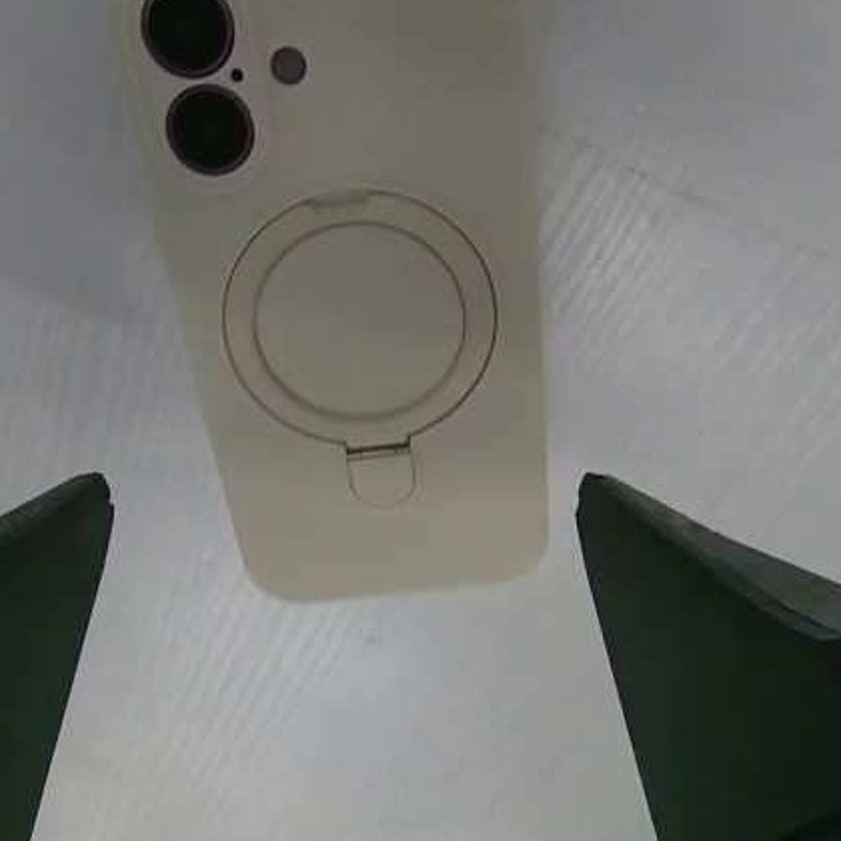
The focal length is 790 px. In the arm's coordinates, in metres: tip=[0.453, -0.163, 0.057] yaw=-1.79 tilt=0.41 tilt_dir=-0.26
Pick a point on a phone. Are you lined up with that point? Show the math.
Phone: at (331, 67)
Where the gripper would land: (341, 410)
Offset right in the image ≈ -0.001 m
Offset up in the image ≈ 0.073 m
Image right, in the arm's axes = (cos(yaw), sin(yaw)) = (cos(-1.79), sin(-1.79)) = (-0.217, -0.976)
Image up, in the arm's axes = (-sin(yaw), cos(yaw)) = (0.976, -0.217)
Move = offset right × image right + offset up × image up = -0.001 × (-0.217, -0.976) + 0.073 × (0.976, -0.217) = (0.071, -0.015) m
New position = tip + move = (0.453, -0.163) + (0.071, -0.015) = (0.524, -0.178) m
Distance to move = √(0.071² + (-0.015)²) = 0.073 m
Lined up (within 0.02 m)? 0.073 ≥ 0.02, so no
